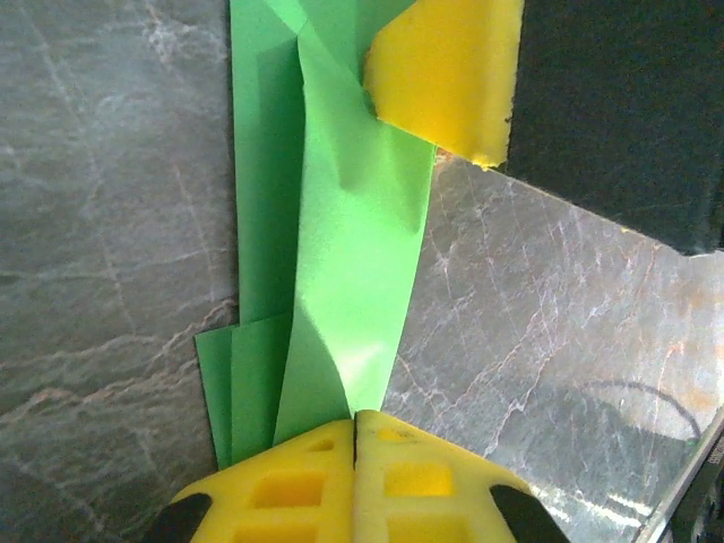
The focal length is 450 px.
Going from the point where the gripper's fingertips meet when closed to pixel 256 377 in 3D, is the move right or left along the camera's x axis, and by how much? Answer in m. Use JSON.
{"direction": "left", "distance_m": 0.020}

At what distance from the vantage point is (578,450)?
6.90 inches

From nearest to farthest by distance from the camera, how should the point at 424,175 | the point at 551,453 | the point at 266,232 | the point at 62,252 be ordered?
the point at 62,252 → the point at 266,232 → the point at 424,175 → the point at 551,453

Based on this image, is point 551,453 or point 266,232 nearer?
point 266,232

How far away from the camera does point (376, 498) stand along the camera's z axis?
0.060m

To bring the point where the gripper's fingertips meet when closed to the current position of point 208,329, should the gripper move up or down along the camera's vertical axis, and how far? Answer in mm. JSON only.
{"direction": "up", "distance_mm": 25}

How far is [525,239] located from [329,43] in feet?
0.288

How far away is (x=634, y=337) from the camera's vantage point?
213 mm

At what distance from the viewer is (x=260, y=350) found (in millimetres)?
82

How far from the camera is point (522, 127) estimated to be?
6.9 centimetres

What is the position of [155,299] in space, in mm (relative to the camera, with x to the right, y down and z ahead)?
(-32, 4, 70)

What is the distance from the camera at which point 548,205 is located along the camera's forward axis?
6.03 inches

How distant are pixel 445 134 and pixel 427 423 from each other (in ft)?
0.239

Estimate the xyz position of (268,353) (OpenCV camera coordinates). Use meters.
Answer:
(-0.016, 0.015, 0.083)

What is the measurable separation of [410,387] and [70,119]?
0.087 metres

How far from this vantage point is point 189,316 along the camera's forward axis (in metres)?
0.074

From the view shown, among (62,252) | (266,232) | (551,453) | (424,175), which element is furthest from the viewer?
(551,453)

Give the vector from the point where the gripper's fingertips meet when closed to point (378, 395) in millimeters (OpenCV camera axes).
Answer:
(4, -7, 7)

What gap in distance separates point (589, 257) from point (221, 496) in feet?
0.541

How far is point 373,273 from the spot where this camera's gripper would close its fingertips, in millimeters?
35

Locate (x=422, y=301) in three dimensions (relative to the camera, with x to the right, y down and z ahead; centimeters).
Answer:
(1.6, 0.7, 11.2)

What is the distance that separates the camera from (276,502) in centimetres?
6.9

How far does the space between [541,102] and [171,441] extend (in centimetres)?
7.9

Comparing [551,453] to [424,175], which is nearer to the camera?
[424,175]

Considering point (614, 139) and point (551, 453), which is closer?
point (614, 139)

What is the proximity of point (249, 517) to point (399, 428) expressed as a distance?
3.3cm

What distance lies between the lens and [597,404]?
18.6 centimetres
